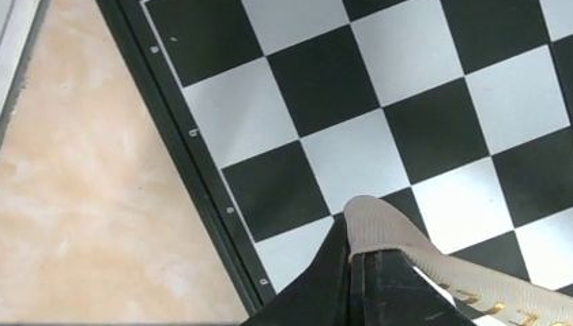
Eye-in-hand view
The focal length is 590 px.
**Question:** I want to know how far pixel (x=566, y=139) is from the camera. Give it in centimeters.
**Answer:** 23.1 centimeters

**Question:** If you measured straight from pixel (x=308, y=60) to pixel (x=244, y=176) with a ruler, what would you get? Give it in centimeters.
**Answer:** 5.4 centimeters

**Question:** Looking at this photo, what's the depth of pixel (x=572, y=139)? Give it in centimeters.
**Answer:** 23.1 centimeters

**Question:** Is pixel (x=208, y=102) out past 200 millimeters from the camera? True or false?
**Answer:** true

